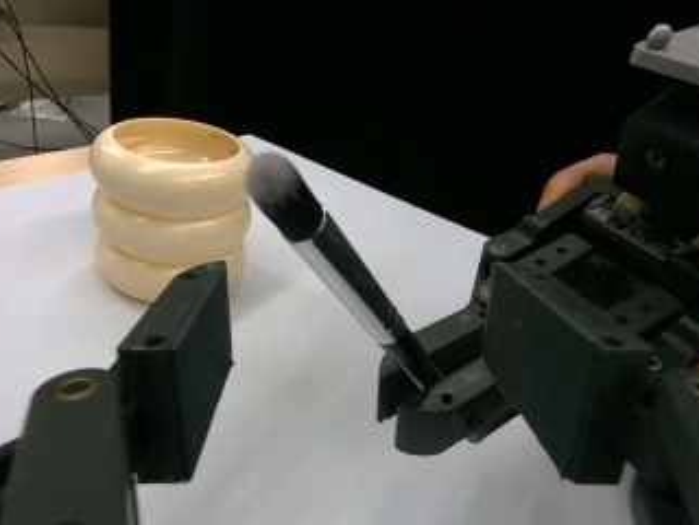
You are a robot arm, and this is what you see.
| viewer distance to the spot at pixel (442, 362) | 13.8 cm |
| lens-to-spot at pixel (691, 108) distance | 14.1 cm |
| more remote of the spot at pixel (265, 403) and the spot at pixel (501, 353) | The spot at pixel (265, 403) |
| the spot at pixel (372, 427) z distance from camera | 26.5 cm |
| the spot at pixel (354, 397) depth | 28.1 cm |
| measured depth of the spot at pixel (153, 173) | 25.5 cm |
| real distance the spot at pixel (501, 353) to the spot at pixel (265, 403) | 17.7 cm |
